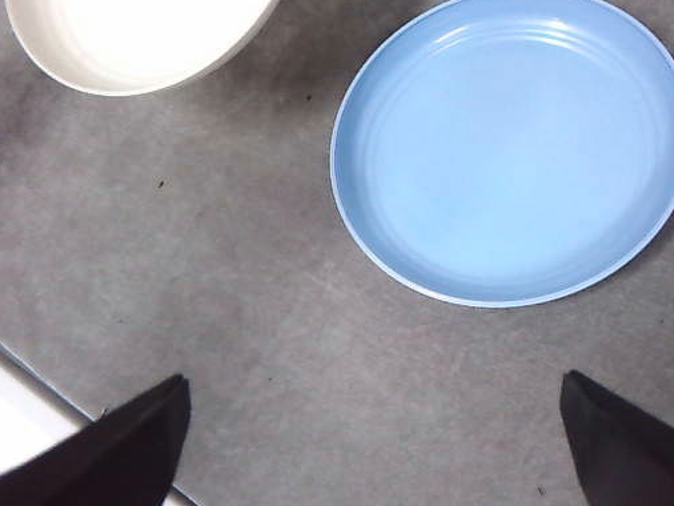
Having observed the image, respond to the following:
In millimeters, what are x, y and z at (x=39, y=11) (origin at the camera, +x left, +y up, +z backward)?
(184, 150, -386)

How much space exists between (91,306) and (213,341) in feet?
0.326

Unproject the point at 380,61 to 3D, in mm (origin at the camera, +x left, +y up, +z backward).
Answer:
(-27, 120, -375)

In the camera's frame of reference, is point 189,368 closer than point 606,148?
No

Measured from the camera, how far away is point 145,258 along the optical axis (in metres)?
0.419

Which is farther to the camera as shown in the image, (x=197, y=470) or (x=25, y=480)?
(x=197, y=470)

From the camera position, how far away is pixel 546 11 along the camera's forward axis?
35.5 cm

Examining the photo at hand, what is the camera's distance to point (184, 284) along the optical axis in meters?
0.402

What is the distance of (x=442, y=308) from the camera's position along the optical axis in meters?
0.340

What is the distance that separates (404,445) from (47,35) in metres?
0.323

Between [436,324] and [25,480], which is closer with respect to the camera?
[25,480]

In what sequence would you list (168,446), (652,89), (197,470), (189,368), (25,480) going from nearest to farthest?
(25,480) < (168,446) < (652,89) < (197,470) < (189,368)

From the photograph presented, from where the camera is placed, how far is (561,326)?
0.314 meters

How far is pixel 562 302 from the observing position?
318 mm

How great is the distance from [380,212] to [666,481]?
284 millimetres

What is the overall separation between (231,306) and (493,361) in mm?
167

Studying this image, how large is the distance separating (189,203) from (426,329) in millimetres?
190

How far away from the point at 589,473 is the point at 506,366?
8.53 inches

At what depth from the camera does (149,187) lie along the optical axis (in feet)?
1.434

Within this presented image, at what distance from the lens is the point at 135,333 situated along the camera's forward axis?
1.321 feet

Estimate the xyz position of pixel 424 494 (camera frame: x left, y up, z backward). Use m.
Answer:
(-0.045, -0.126, -0.311)

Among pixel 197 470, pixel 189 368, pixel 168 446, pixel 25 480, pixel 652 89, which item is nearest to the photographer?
pixel 25 480

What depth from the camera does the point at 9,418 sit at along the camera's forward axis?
16.25 inches
